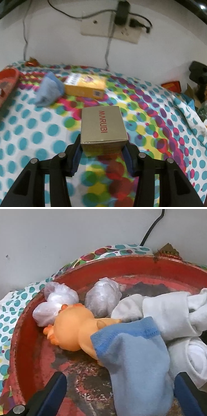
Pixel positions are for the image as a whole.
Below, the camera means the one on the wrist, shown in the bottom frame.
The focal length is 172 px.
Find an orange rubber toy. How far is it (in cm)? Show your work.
Pixel: (72, 331)
Endpoints: (71, 351), (89, 309)
Span in the image = √((89 − 71)² + (351 − 309)²) = 46 px
Real span ≈ 4.8 cm
Distance from the camera = focal length × real span ÷ span in the image = 172 × 4.8 ÷ 46 = 17.9 cm
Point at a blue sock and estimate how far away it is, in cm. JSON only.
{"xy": [138, 374], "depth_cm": 12.2}
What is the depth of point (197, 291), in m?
0.277
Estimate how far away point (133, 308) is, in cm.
17.8
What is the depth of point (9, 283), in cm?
53.9
